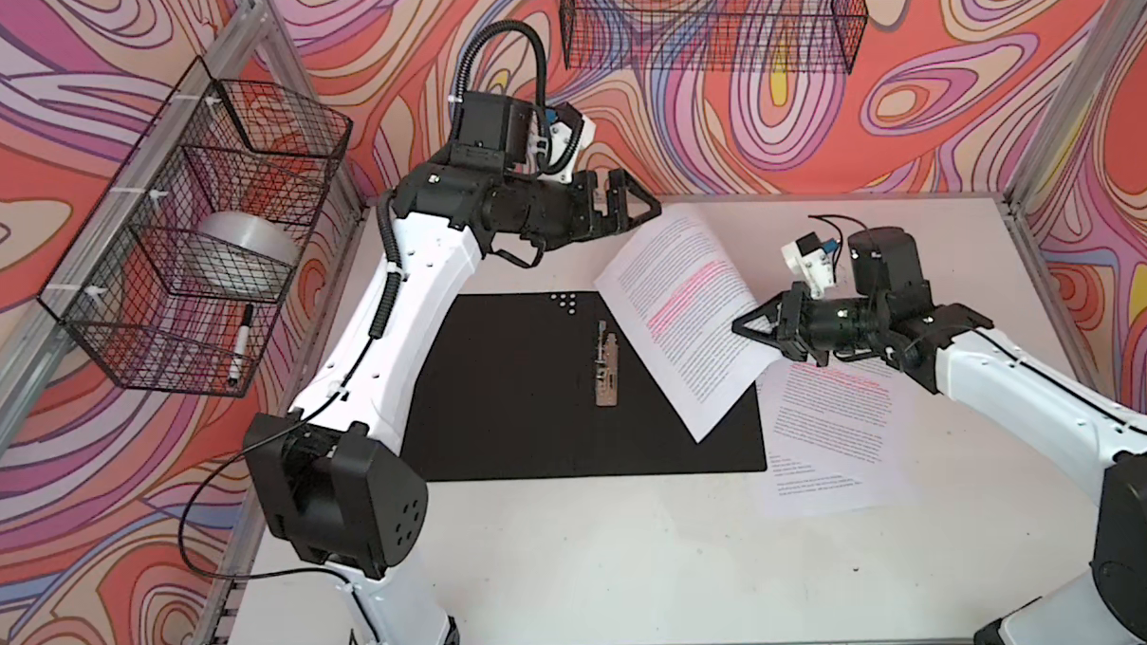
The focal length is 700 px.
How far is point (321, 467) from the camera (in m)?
0.50
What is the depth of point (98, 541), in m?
0.69
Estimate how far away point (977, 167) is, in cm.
125.9
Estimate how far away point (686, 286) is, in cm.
89.5
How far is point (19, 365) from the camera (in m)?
0.58
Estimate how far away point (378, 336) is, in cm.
48.9
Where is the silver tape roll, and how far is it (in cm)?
(247, 255), 71.4 cm
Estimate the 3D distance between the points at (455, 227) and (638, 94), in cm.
65.0
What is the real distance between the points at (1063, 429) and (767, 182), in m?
0.80
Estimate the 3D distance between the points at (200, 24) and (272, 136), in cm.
18.1
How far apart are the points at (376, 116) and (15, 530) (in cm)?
72.9
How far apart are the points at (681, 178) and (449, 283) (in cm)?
76.5
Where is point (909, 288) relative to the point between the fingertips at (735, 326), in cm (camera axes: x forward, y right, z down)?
-14.8, 15.5, -5.0
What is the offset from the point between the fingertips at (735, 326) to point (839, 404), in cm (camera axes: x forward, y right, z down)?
14.3, 16.1, 12.2
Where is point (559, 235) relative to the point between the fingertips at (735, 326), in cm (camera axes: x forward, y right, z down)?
-11.7, -19.5, -10.4
